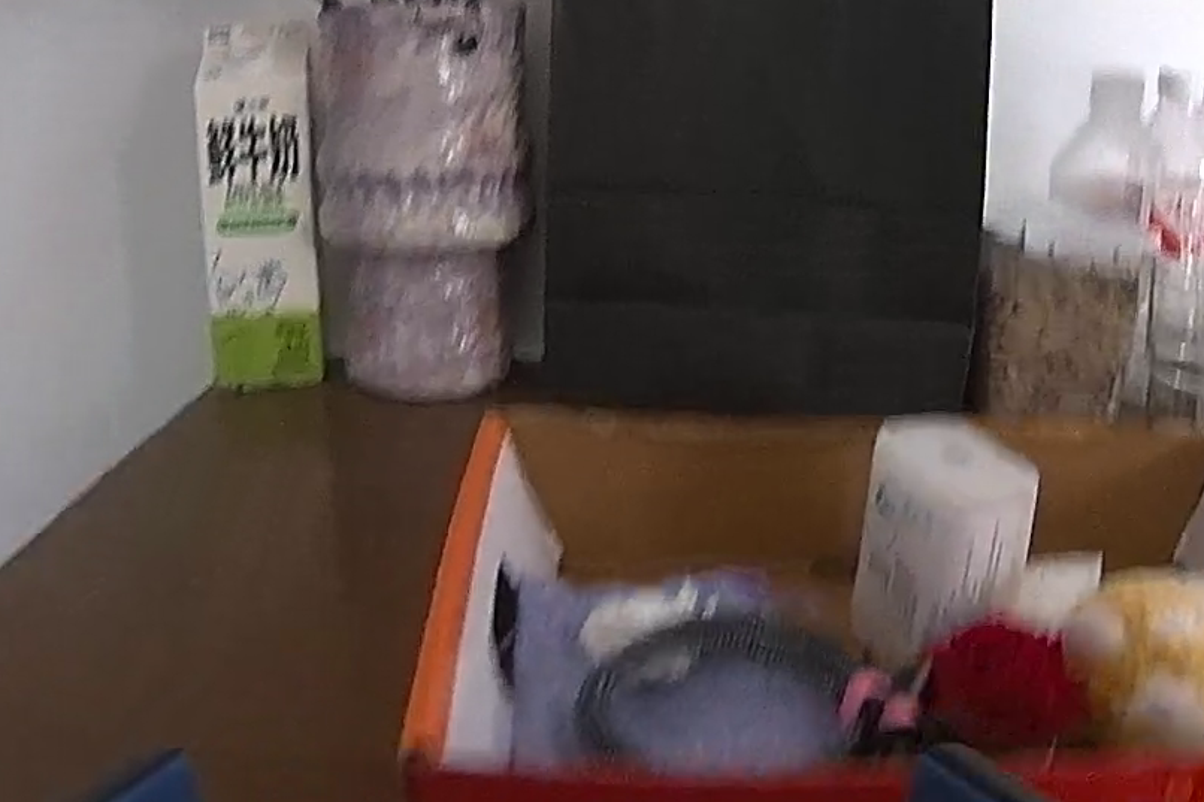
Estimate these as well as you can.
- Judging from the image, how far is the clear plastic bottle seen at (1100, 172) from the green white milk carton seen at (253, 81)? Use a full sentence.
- The actual distance between the clear plastic bottle seen at (1100, 172) and the green white milk carton seen at (253, 81) is close to 56.0 cm.
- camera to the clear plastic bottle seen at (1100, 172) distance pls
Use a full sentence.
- The depth at the clear plastic bottle seen at (1100, 172) is 67.4 cm.
